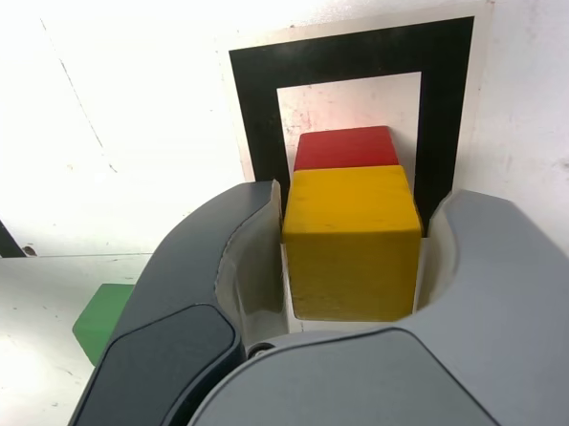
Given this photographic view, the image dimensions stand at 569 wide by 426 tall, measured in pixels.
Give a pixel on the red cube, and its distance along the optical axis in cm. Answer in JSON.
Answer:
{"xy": [345, 148], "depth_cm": 15.6}

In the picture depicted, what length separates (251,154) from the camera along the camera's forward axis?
0.186 metres

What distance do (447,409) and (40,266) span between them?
0.907 feet

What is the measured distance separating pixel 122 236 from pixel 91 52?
0.350ft

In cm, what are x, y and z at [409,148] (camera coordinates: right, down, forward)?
(5.8, -3.0, 17.6)

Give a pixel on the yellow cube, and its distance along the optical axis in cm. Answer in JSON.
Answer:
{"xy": [352, 242], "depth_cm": 11.0}

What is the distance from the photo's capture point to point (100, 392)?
0.200 feet

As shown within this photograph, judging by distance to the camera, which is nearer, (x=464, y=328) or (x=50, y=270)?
(x=464, y=328)

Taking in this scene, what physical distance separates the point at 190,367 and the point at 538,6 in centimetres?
16.8

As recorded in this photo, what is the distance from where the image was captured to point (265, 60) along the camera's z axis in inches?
6.30

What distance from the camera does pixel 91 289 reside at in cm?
25.8

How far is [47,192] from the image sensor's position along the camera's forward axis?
21.3 centimetres

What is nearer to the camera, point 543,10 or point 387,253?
point 387,253

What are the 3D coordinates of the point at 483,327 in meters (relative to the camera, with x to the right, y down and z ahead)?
(0.033, 0.019, 0.061)

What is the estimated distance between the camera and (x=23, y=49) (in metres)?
0.167

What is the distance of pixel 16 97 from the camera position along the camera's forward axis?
181 mm

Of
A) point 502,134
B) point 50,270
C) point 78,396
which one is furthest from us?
point 78,396

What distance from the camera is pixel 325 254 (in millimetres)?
113

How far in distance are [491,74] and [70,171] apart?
21.1 cm
